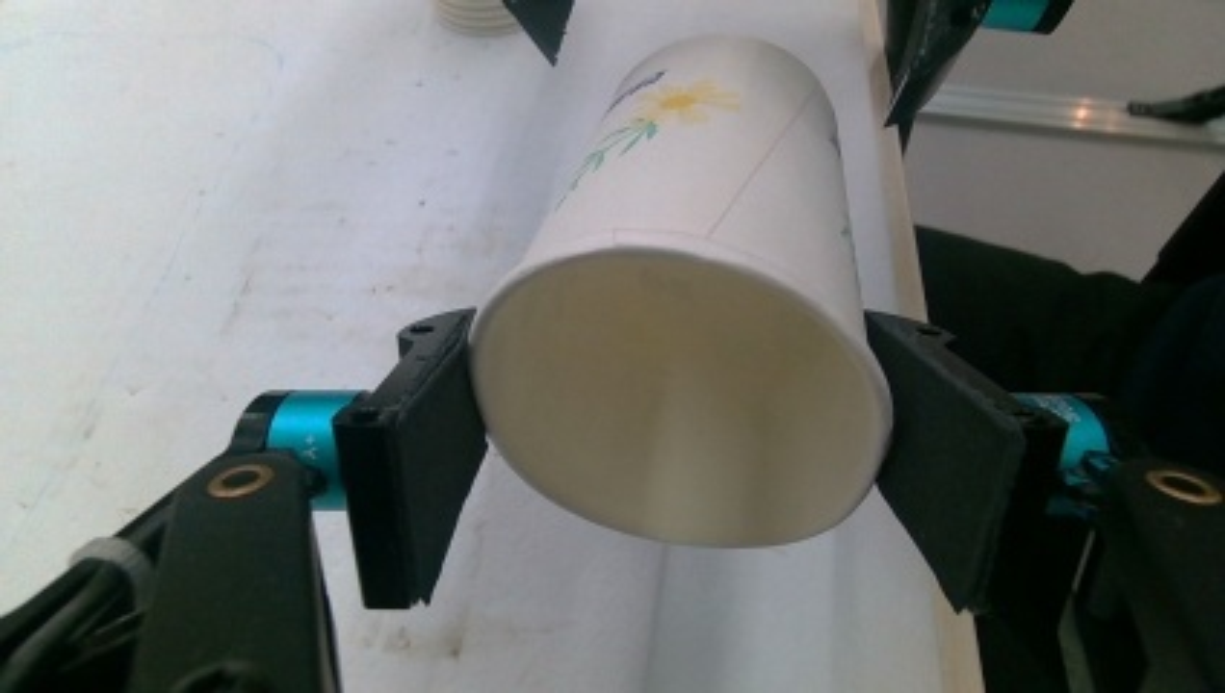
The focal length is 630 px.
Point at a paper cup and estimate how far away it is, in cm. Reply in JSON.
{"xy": [683, 394], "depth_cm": 8.7}
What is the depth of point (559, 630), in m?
0.19
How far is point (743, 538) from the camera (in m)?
0.10
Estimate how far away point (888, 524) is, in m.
0.20
